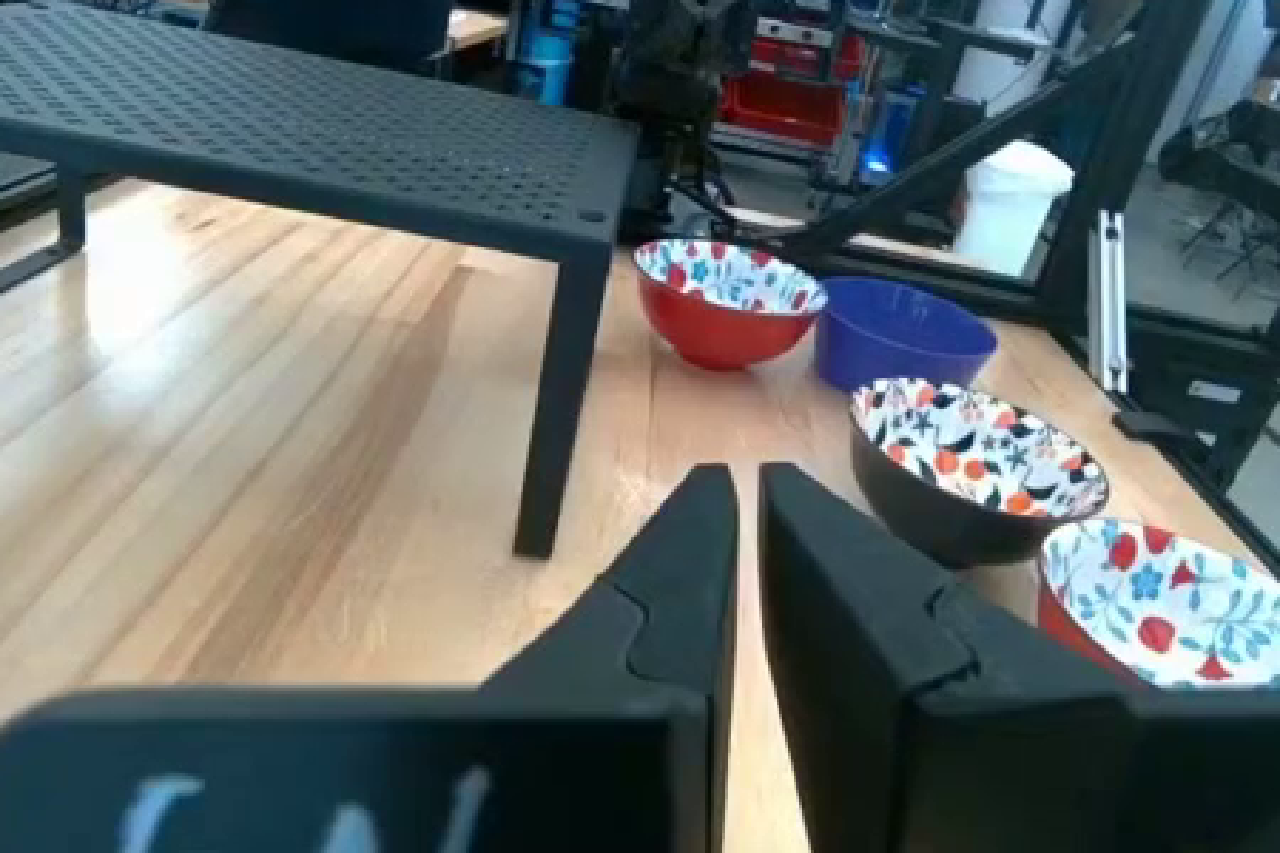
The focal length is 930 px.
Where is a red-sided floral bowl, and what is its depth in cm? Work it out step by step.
Pixel: (721, 319)
Edge pixels: (644, 304), (823, 304)
Span in pixels = 823 - 644 = 179 px
True span ~ 11.3 cm
Depth = focal length * true span / span in pixels = 930 * 11.3 / 179 = 58.7 cm
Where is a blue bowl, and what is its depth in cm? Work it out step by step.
Pixel: (883, 311)
Edge pixels: (817, 335), (991, 335)
Span in pixels = 991 - 817 = 174 px
True span ~ 11.6 cm
Depth = focal length * true span / span in pixels = 930 * 11.6 / 174 = 62.0 cm
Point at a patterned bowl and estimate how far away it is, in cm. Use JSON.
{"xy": [1022, 470], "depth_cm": 43.9}
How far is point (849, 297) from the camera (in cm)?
63.5
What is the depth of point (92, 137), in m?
0.293
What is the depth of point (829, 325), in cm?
58.1
